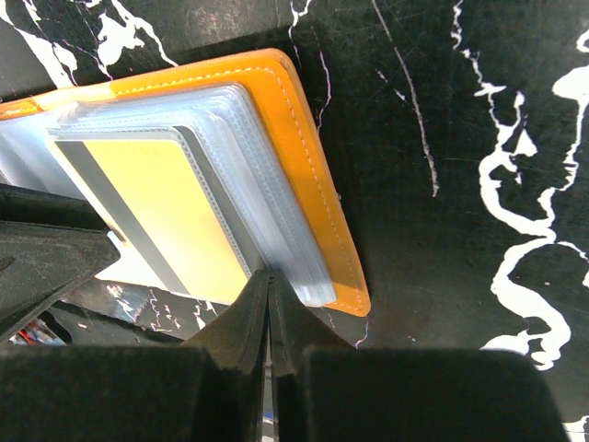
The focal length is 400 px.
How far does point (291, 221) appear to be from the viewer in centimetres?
12.2

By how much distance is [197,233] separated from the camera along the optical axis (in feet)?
0.445

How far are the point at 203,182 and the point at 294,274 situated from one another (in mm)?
47

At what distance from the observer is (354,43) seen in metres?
0.088

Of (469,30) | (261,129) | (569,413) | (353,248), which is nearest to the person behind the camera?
(469,30)

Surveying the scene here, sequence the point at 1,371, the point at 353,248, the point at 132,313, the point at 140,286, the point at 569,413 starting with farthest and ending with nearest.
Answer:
the point at 132,313 → the point at 140,286 → the point at 569,413 → the point at 353,248 → the point at 1,371

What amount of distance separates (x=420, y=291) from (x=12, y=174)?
6.75 inches

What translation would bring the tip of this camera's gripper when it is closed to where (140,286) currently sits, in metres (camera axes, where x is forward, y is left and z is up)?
(0.074, 0.078, -0.017)

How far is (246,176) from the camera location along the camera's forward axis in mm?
111

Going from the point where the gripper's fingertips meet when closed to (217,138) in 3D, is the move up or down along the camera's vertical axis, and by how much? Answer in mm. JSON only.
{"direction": "up", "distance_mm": 42}

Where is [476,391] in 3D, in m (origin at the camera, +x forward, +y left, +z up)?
(0.032, -0.014, -0.013)

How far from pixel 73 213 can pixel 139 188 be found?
0.162 ft

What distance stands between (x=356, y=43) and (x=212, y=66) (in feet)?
0.116

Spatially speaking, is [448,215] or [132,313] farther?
[132,313]

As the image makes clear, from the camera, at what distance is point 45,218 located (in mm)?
152

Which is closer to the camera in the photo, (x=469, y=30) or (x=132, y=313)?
(x=469, y=30)

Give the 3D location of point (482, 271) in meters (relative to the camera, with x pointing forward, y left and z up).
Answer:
(0.122, -0.056, -0.015)

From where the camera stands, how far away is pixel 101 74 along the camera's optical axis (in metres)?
0.121

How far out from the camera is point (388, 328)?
161 mm

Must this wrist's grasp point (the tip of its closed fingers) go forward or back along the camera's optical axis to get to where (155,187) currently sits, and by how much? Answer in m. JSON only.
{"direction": "back", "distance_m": 0.024}

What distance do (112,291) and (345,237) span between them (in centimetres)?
18.4

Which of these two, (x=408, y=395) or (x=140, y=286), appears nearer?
(x=408, y=395)

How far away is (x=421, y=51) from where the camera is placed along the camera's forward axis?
8.5 cm

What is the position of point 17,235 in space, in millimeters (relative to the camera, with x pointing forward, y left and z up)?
(127, 93, -5)

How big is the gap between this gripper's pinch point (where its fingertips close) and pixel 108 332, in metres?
0.240

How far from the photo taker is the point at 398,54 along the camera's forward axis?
8.7cm

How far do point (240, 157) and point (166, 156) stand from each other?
0.023 meters
